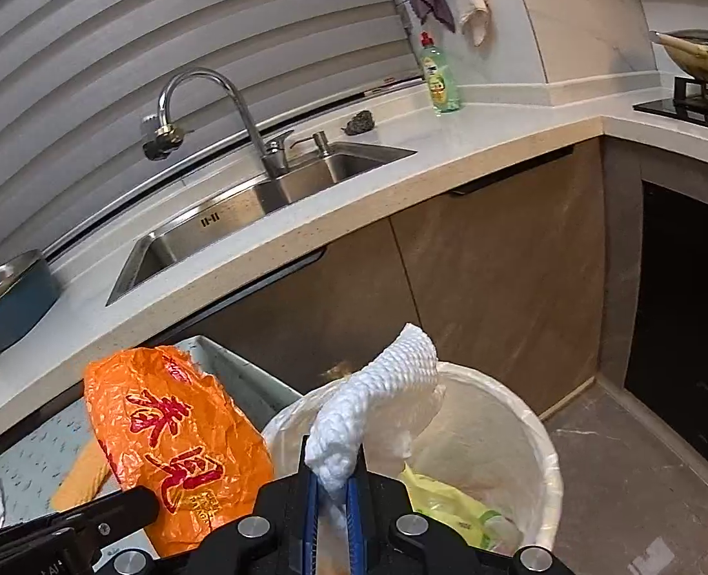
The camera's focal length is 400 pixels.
### Figure out whether the spot at pixel 603,69 or the spot at pixel 470,394 is nearer the camera.
spot at pixel 470,394

### distance the spot at pixel 158,214 and the spot at pixel 40,427
In cm, please. A rough figure will do. Digits only.
63

### Looking at this photo, what's the depth of the spot at pixel 158,214? In cm, please. A rough figure will do. Digits only.
94

### Out of the spot at pixel 40,427 and the spot at pixel 39,465, which one is the farther away?
spot at pixel 40,427

### Camera-to-spot at pixel 421,526 range? In cm, please. A rough figure will do. Digits only.
7

### Under 100cm from the camera, the spot at pixel 83,307?
Yes

